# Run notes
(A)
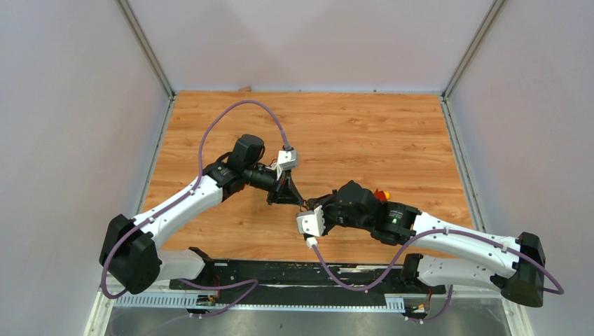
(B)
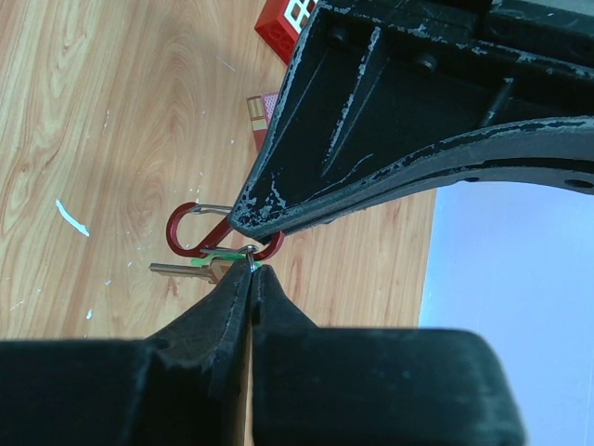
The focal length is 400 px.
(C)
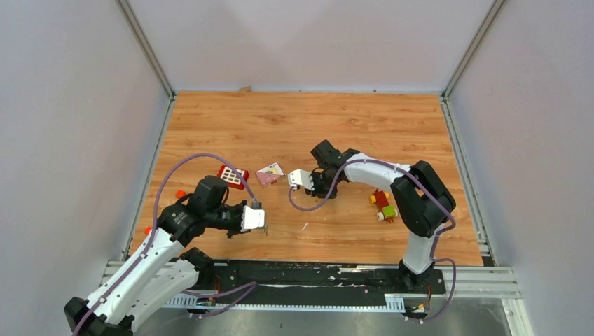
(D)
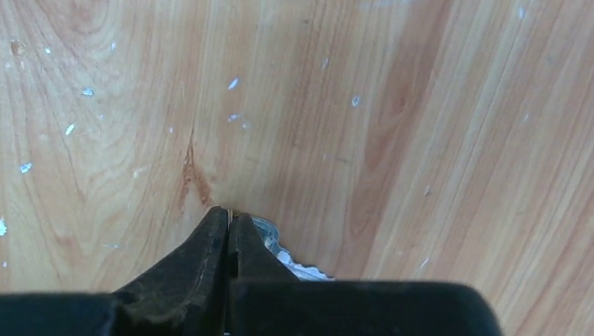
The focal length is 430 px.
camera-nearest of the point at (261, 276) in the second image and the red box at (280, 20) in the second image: The point at (261, 276) in the second image.
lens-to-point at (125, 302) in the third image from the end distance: 30.3 cm.
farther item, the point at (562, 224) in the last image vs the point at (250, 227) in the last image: The point at (562, 224) in the last image.
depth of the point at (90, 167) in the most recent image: 13.5 cm.
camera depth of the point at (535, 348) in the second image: 61.2 cm.
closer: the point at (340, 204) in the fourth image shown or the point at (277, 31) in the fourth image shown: The point at (277, 31) in the fourth image shown.
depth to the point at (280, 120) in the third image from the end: 13.6 cm.
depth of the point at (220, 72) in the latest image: 13.0 cm.
